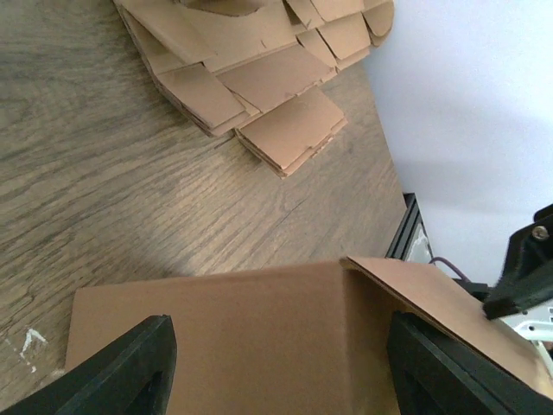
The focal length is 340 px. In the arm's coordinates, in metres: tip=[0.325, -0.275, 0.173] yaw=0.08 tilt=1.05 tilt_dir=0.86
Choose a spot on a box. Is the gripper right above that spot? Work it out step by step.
Box: at (285, 339)
Spot straight below the gripper: (272, 333)
Gap right in the image ≈ 0.004 m
Gap up in the image ≈ -0.002 m
Image right, in the arm's axes = (cos(yaw), sin(yaw)) = (cos(0.08), sin(0.08)) = (0.997, 0.080)
Image up, in the arm's axes = (-sin(yaw), cos(yaw)) = (-0.080, 0.997)
Move = gap right × image right + gap up × image up = 0.004 × (0.997, 0.080) + (-0.002) × (-0.080, 0.997) = (0.004, -0.002) m
New position = tip + move = (0.325, -0.275) + (0.004, -0.002) = (0.329, -0.277) m
Length of the move = √(0.004² + (-0.002)²) = 0.004 m
Lined up (within 0.02 m)? 0.004 < 0.02, so yes
